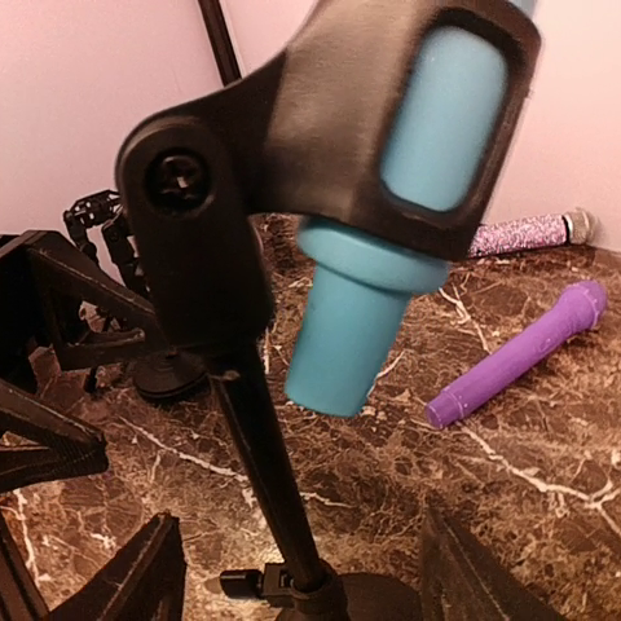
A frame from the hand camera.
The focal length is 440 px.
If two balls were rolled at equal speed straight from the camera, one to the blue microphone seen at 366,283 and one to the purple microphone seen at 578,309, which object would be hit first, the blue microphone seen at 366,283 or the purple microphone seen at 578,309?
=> The blue microphone.
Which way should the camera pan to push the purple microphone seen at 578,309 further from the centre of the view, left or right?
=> Left.
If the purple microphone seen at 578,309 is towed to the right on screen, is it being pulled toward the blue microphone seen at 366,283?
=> No.
